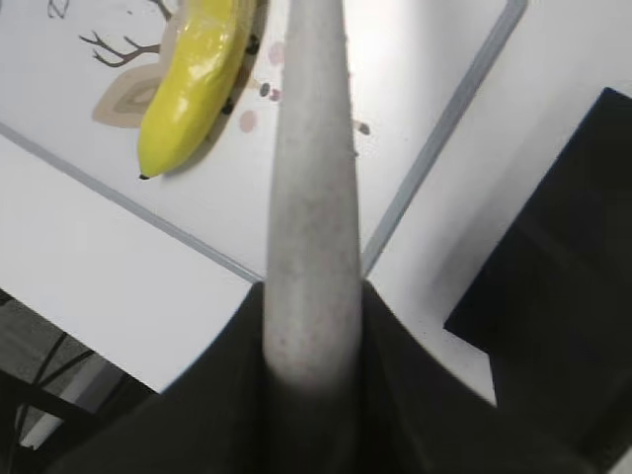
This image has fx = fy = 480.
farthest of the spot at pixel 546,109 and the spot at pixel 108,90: The spot at pixel 108,90.
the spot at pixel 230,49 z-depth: 26 centimeters.
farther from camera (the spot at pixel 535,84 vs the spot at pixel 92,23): The spot at pixel 92,23.
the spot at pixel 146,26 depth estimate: 30 centimeters.
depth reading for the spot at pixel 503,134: 27 centimeters.
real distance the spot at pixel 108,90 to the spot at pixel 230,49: 10 centimeters.
